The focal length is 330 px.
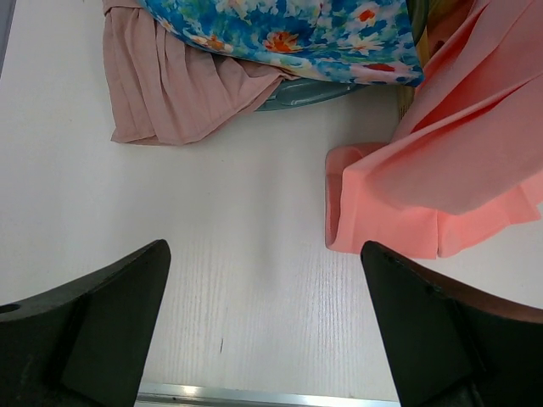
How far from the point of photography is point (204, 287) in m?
0.35

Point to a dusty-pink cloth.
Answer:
[170,85]

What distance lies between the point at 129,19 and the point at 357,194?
0.867ft

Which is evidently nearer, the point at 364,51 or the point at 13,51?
the point at 364,51

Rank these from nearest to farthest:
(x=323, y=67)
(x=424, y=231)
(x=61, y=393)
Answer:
(x=61, y=393), (x=323, y=67), (x=424, y=231)

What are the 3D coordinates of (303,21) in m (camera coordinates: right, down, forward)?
(0.027, -0.163, 0.288)

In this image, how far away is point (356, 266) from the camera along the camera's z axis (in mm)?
352

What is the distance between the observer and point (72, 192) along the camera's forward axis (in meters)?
0.36

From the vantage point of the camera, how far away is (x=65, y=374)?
7.4 cm

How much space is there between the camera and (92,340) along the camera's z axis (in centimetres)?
8.5

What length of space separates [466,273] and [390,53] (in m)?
0.24

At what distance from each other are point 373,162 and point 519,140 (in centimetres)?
12.5

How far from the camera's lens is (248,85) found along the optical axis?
10.70 inches

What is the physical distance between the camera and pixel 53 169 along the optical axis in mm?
361

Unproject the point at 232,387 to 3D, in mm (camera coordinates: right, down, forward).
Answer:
(-41, 184, 333)

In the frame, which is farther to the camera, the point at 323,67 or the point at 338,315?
the point at 338,315

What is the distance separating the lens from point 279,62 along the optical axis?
0.26m

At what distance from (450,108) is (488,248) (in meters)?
0.21
